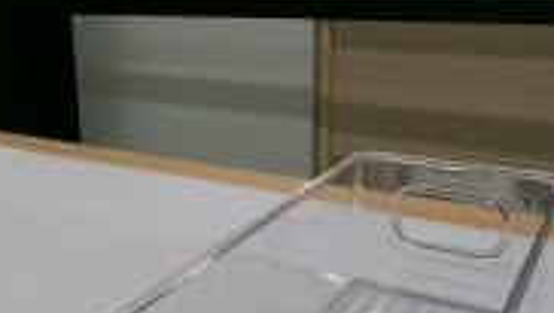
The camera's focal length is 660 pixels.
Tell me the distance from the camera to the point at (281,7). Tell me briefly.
Close to 4.1 ft.
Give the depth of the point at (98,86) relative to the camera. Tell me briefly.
I'd say 6.2 ft.
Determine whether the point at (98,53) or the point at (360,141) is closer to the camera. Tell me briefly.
I'd say the point at (360,141).
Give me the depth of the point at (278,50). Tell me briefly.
It's 5.3 ft away.
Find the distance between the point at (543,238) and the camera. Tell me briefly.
0.8 ft or so.
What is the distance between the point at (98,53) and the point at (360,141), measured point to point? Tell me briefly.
roughly 2.6 ft
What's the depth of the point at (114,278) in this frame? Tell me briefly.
1.2 ft.
